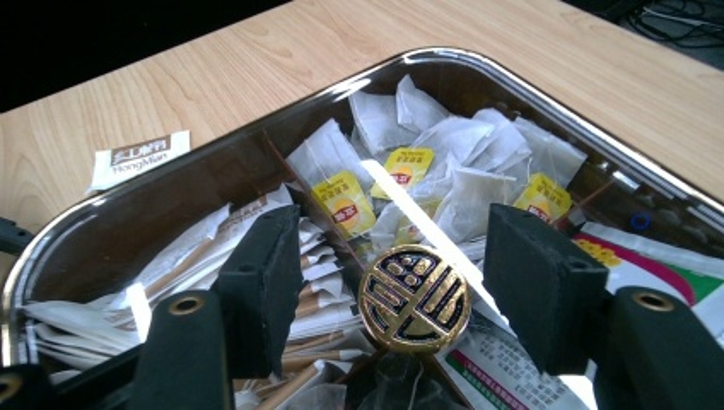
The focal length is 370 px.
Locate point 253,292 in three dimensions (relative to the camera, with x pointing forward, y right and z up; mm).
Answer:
(70, -20, -17)

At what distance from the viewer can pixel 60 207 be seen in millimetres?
247

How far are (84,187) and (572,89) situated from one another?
36.4 centimetres

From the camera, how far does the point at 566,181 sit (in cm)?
18.9

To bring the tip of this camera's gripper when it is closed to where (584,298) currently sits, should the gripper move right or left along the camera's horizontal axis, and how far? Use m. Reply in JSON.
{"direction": "right", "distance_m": 0.033}

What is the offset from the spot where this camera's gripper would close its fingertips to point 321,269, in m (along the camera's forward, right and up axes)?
(0.046, -0.026, -0.021)

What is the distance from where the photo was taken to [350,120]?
20.6cm

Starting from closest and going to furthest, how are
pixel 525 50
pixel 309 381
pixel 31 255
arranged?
pixel 309 381
pixel 31 255
pixel 525 50

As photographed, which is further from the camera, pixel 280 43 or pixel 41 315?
pixel 280 43

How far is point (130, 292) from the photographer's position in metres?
0.163

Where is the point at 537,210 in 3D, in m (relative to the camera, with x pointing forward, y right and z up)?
(0.179, 0.085, -0.003)

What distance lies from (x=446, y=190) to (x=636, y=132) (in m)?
0.179

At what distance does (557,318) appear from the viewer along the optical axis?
0.072 meters

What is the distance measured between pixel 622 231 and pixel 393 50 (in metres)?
0.236

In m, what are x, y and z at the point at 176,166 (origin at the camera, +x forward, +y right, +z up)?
(0.178, -0.089, 0.018)

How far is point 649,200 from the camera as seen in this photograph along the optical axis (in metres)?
0.160

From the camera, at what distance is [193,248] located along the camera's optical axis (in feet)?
0.555

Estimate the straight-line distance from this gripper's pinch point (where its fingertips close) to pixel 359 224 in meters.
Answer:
0.074

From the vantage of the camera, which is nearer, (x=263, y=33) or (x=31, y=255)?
(x=31, y=255)

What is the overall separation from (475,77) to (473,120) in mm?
41

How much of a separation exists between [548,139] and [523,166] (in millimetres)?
21

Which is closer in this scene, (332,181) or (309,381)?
(309,381)

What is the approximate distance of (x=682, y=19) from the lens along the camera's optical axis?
1.420 metres

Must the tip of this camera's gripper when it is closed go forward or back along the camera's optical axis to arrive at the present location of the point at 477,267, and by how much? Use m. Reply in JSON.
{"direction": "forward", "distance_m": 0.037}

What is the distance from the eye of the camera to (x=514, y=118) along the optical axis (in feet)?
0.657

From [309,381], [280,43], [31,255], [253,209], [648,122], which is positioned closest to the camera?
[309,381]

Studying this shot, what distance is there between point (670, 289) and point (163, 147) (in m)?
0.303
